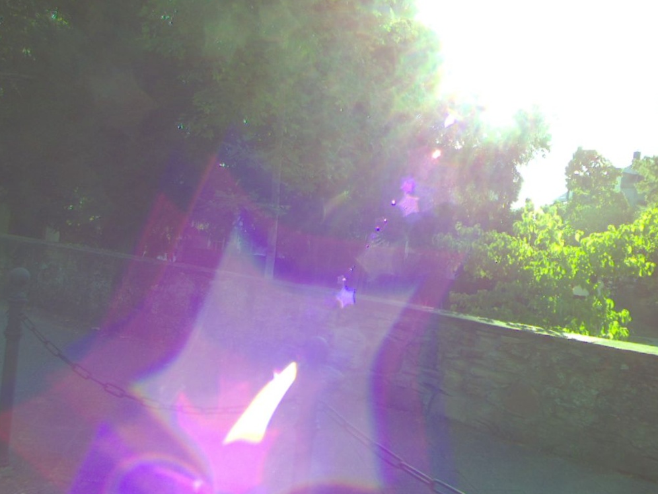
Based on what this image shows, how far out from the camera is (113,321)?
26.3ft

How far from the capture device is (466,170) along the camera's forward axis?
58.4 ft

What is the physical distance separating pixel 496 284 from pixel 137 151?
26.8 ft

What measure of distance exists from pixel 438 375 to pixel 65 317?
537cm

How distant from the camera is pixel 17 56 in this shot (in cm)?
1862

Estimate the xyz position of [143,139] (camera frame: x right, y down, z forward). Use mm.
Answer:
(-3596, -2003, 12901)

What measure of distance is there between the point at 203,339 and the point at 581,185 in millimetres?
58283

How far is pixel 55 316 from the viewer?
8.60m

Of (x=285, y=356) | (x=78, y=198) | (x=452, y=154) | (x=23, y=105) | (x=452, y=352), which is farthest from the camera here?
(x=452, y=154)

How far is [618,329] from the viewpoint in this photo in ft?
23.1

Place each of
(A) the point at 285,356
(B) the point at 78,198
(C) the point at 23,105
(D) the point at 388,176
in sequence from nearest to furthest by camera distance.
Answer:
(A) the point at 285,356
(C) the point at 23,105
(B) the point at 78,198
(D) the point at 388,176

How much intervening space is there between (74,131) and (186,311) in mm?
6784

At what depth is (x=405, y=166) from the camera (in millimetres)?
19902

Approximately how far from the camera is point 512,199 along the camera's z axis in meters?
17.8

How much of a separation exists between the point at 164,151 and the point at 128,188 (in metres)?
1.05

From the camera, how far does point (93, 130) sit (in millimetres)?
12678

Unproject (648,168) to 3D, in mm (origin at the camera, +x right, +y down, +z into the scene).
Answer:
(27972, -6595, 56017)

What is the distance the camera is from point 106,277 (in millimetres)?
8190

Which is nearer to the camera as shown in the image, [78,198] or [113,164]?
[113,164]

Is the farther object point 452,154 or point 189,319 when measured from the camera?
point 452,154

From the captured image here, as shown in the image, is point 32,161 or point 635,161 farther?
point 635,161

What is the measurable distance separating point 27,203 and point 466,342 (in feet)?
36.1

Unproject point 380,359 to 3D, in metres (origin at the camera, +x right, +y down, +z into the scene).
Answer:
(0.46, 0.96, 5.78)
